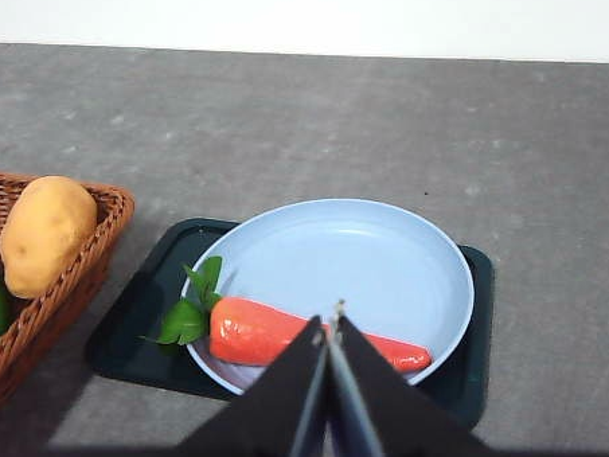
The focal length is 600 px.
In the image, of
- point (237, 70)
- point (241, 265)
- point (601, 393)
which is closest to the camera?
point (601, 393)

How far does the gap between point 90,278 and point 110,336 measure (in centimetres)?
4.5

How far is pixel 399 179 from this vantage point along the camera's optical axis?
55.5 centimetres

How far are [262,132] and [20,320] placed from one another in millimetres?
340

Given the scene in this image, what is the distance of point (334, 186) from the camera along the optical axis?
55.8cm

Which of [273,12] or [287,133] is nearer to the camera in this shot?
[287,133]

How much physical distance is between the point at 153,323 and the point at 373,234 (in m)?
0.175

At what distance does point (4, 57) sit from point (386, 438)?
0.944m

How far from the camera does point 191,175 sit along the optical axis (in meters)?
0.595

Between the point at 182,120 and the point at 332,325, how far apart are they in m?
0.596

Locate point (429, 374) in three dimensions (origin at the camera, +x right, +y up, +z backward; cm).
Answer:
(7.2, -8.4, -34.7)

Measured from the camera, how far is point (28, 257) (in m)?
0.420

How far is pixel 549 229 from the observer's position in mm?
481

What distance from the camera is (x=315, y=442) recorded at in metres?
0.105

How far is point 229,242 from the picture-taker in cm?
46.1

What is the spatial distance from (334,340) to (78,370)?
34.9cm

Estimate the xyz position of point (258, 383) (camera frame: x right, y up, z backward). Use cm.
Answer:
(-0.7, -2.5, -9.8)

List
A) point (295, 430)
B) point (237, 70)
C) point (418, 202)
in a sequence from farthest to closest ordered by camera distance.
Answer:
point (237, 70) → point (418, 202) → point (295, 430)

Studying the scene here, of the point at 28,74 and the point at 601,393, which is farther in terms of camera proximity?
the point at 28,74

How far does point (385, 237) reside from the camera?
1.526 feet

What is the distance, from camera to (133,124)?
0.685 m

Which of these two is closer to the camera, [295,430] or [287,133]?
[295,430]

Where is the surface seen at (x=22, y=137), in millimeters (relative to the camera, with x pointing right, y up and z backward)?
(-311, 101, -683)
